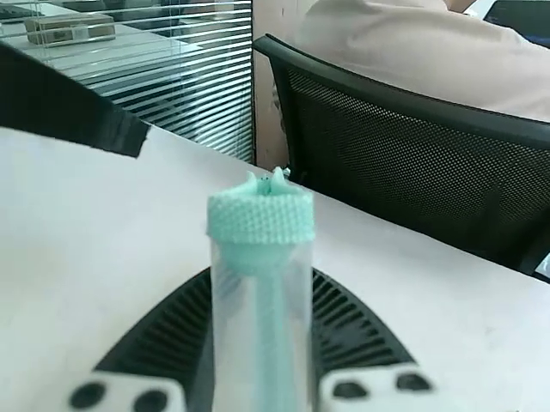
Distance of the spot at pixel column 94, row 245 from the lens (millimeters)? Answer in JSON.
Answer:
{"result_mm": 415}
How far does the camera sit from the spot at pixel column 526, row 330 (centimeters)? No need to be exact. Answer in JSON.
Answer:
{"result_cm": 40}
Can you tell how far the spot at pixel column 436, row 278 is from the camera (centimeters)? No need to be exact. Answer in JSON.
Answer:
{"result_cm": 44}
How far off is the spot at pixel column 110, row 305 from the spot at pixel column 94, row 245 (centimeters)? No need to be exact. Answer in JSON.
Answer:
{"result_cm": 9}
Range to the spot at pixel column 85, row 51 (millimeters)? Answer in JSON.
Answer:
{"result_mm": 936}
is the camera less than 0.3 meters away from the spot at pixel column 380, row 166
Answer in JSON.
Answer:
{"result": false}
